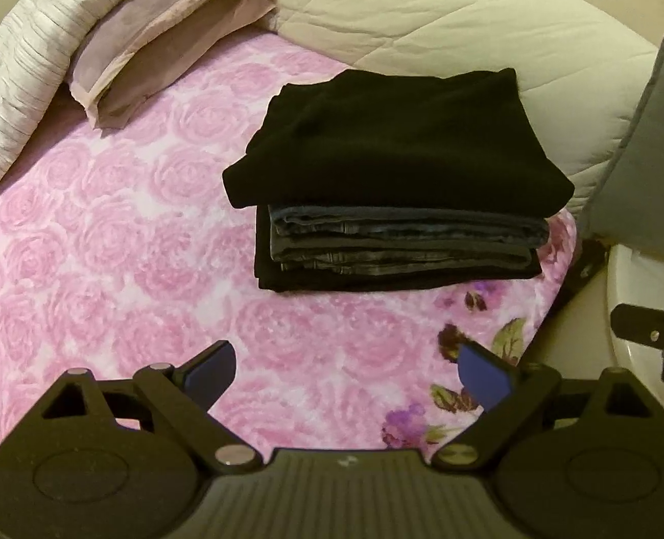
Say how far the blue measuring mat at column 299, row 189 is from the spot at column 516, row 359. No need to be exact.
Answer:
No blue measuring mat in view
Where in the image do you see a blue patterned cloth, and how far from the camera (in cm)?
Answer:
Not in this picture
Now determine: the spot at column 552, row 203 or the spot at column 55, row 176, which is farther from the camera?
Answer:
The spot at column 55, row 176
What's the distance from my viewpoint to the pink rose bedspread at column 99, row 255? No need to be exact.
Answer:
Roughly 48 cm
